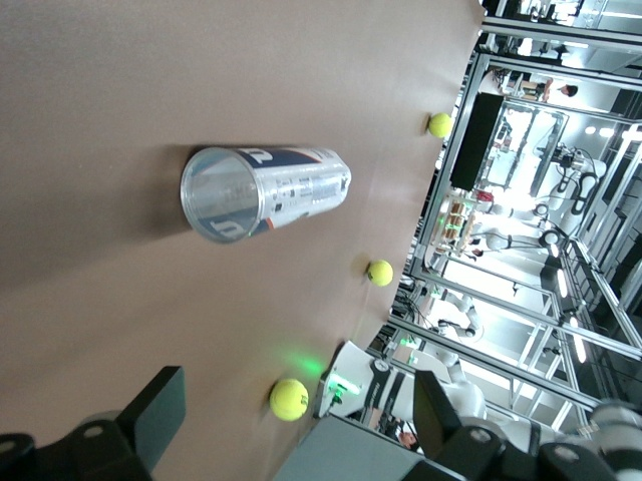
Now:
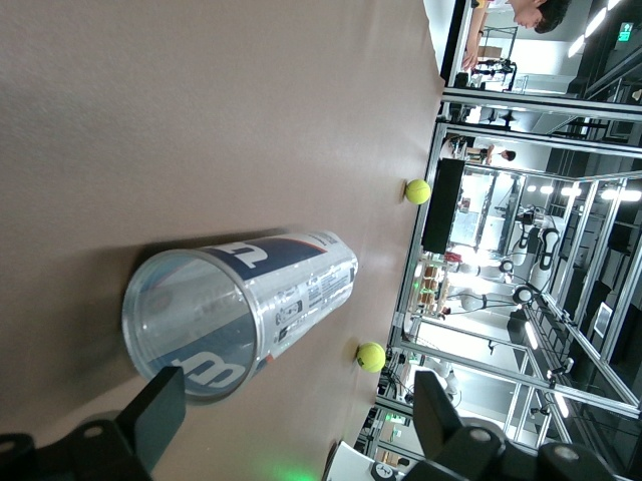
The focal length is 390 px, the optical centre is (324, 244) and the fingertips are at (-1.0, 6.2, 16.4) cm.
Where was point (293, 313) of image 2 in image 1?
[287, 196]
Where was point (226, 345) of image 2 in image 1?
[244, 217]
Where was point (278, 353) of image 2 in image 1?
[277, 222]
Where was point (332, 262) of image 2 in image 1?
[325, 170]
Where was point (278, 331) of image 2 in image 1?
[275, 204]
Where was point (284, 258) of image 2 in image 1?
[285, 161]
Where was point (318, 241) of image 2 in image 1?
[317, 154]
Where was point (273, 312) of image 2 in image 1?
[272, 192]
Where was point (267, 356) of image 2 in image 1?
[265, 219]
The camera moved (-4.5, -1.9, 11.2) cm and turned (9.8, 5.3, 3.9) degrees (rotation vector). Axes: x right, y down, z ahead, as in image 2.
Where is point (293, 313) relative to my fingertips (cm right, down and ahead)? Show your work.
Match in image 1: (287, 196)
Lens distortion: small
Corrected for the turn = (287, 196) rotated by (-9.8, -5.3, -3.9) degrees = (249, 267)
Disparity in y = 267 - 313 = -46 px
Pixels from centre = 267 - 244 = 23 px
Depth = (focal length · move down - pixels from centre · move ahead) / disparity = (390 · (-1.9) - 23 · 11.2) / (-46) = (-741 - 257.6) / (-46) = -998.6 / (-46) = 21.7 cm
Right of the camera = (x - centre x) · depth / focal length = (293 - 324) · 21.7 / 390 = -1.7 cm
Down from the camera = (y - centre y) · depth / focal length = (313 - 244) · 21.7 / 390 = 3.8 cm
Offset = (right, down, depth) - fingertips = (-1.7, 3.8, 21.7) - (-1.0, 6.2, 16.4) = (-0.7, -2.4, 5.3) cm
Between the fingers? no
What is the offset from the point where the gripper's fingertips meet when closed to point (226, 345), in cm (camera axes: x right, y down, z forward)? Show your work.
Match in image 1: (244, 217)
Lens distortion: small
Corrected for the turn = (244, 217) rotated by (-9.8, -5.3, -3.9) degrees = (206, 291)
Disparity in y = 291 - 345 = -54 px
Pixels from centre = 291 - 244 = 47 px
Depth = (focal length · move down - pixels from centre · move ahead) / disparity = (390 · (-1.9) - 47 · 11.2) / (-54) = (-741 - 526.4) / (-54) = -1267.4 / (-54) = 23.5 cm
Right of the camera = (x - centre x) · depth / focal length = (226 - 324) · 23.5 / 390 = -5.9 cm
Down from the camera = (y - centre y) · depth / focal length = (345 - 244) · 23.5 / 390 = 6.1 cm
Offset = (right, down, depth) - fingertips = (-5.9, 6.1, 23.5) - (-1.0, 6.2, 16.4) = (-4.9, -0.1, 7.1) cm
Between the fingers? no
